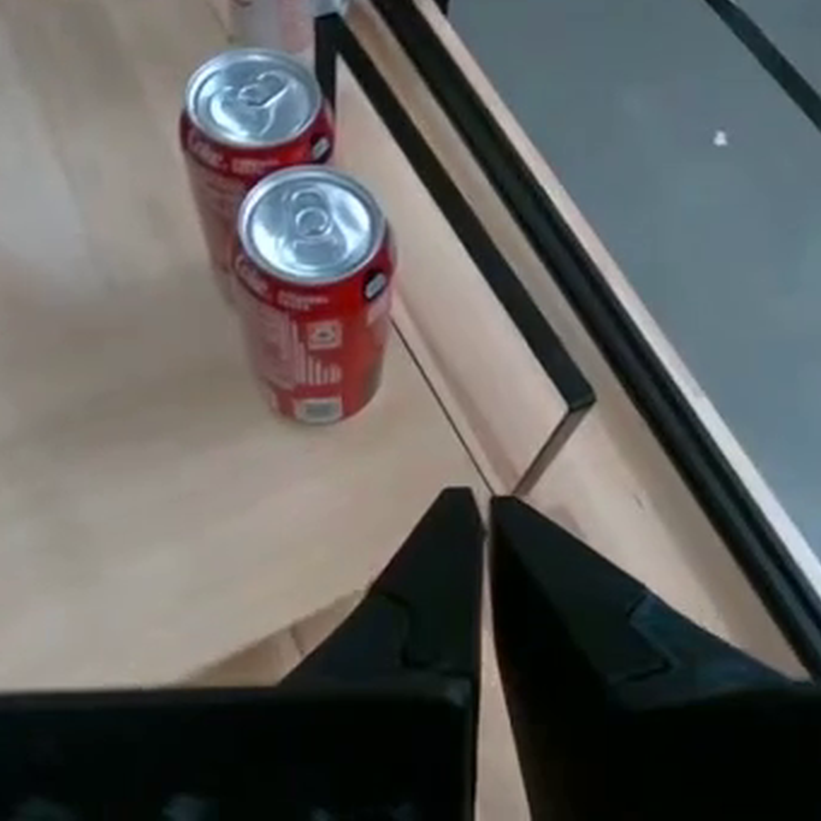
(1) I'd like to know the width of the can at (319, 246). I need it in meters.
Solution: 0.059 meters or so.
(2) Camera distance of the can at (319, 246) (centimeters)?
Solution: It's 28.9 centimeters away.
